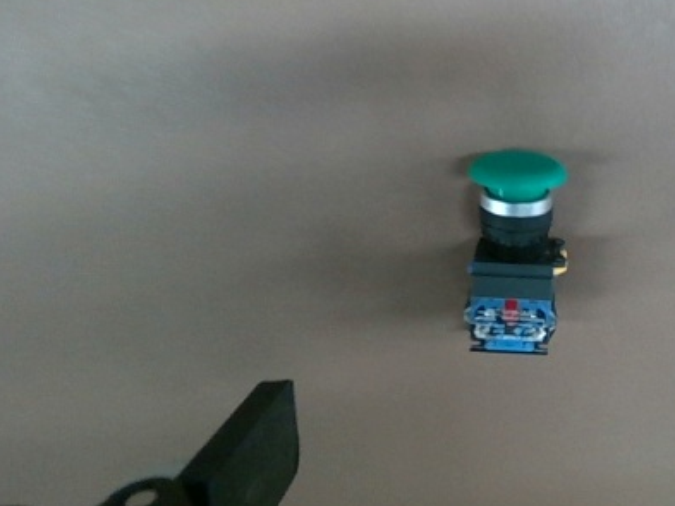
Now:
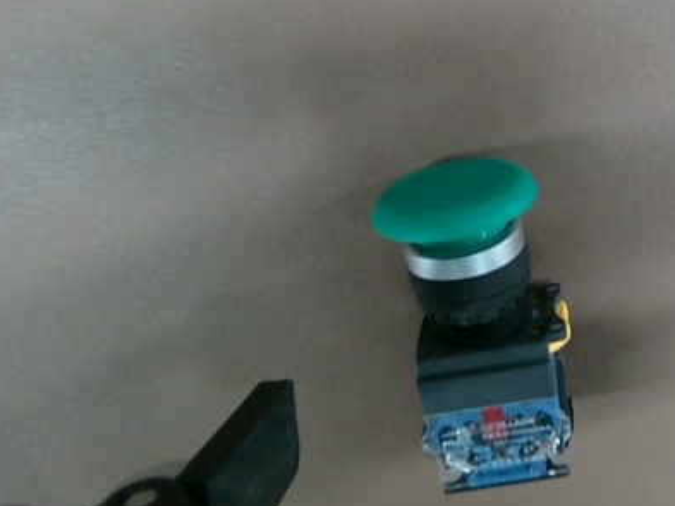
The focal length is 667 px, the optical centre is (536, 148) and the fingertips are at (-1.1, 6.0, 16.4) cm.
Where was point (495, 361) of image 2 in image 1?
[520, 271]
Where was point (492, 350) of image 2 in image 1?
[519, 265]
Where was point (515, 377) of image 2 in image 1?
[530, 284]
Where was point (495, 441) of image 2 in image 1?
[508, 322]
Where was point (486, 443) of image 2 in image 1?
[503, 322]
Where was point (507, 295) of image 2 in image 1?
[536, 233]
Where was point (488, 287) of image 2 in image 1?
[527, 225]
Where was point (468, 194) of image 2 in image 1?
[526, 168]
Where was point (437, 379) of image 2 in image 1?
[482, 275]
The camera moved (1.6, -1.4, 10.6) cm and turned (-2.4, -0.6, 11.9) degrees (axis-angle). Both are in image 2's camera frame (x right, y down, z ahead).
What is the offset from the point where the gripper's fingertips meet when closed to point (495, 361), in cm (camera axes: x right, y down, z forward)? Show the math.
Match in image 1: (520, 271)
Lens distortion: small
Without the rotation = (520, 271) rotated by (2.4, 0.6, -11.9) degrees = (550, 242)
Shift in y = 242 - 361 = -119 px
Pixels from centre = 242 - 148 = 94 px
Depth = (focal length * move down - pixels from centre * move ahead) / shift = (667 * (-1.4) - 94 * 10.6) / (-119) = (-933.8 - 996.4) / (-119) = -1930.2 / (-119) = 16.2 cm
Right of the camera = (x - centre x) * depth / focal length = (495 - 536) * 16.2 / 667 = -1.0 cm
Down from the camera = (y - centre y) * depth / focal length = (361 - 148) * 16.2 / 667 = 5.2 cm
Offset = (right, down, depth) - fingertips = (-1.0, 5.2, 16.2) - (-1.1, 6.0, 16.4) = (0.1, -0.8, -0.2) cm
If I closed now, would that point be between the fingertips? yes
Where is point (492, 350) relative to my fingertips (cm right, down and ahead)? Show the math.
Match in image 1: (519, 265)
Lens distortion: small
Without the rotation = (519, 265) rotated by (2.4, 0.6, -11.9) degrees = (547, 237)
Shift in y = 237 - 350 = -113 px
Pixels from centre = 237 - 148 = 89 px
Depth = (focal length * move down - pixels from centre * move ahead) / shift = (667 * (-1.4) - 89 * 10.6) / (-113) = (-933.8 - 943.4) / (-113) = -1877.2 / (-113) = 16.6 cm
Right of the camera = (x - centre x) * depth / focal length = (492 - 536) * 16.6 / 667 = -1.1 cm
Down from the camera = (y - centre y) * depth / focal length = (350 - 148) * 16.6 / 667 = 5.0 cm
Offset = (right, down, depth) - fingertips = (-1.1, 5.0, 16.6) - (-1.1, 6.0, 16.4) = (0.0, -1.0, 0.2) cm
If I closed now, would that point be between the fingertips? yes
